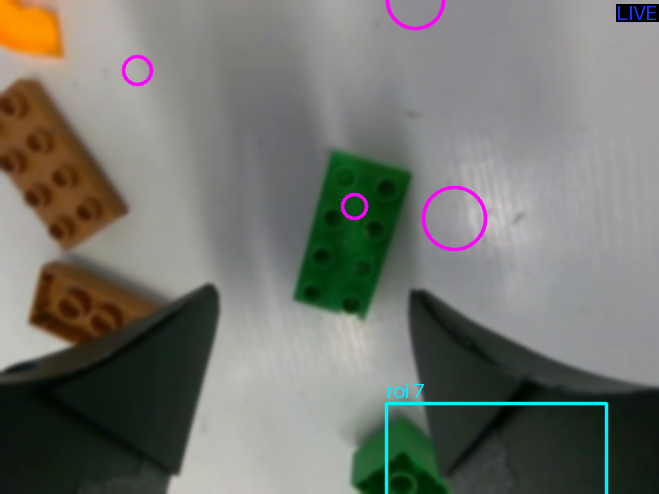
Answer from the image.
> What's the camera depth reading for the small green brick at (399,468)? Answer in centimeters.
17.4 cm
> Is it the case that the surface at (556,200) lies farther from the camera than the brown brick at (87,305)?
No
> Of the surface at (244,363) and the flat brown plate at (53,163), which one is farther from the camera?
The surface at (244,363)
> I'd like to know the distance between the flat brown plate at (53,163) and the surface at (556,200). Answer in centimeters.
20.1 cm
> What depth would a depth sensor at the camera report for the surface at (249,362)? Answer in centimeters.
18.9 cm
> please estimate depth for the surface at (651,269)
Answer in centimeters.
15.8 cm
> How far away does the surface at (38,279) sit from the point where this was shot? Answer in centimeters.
17.5 cm
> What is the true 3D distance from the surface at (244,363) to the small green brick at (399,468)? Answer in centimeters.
8.3 cm
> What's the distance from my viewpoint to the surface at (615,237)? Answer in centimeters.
15.6 cm
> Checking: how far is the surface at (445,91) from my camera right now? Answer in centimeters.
14.7 cm
